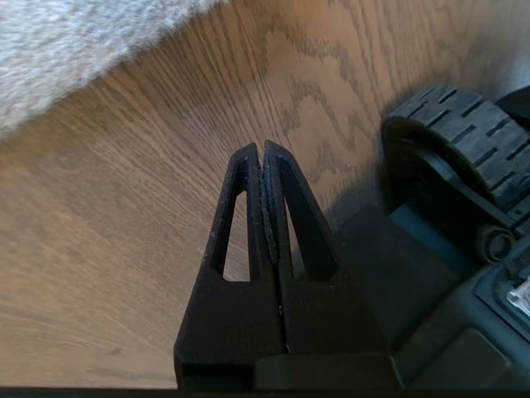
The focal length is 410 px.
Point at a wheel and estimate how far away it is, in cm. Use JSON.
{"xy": [444, 119], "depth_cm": 34.0}
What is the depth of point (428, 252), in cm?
35.8
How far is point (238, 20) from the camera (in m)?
0.258
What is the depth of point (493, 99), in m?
0.514
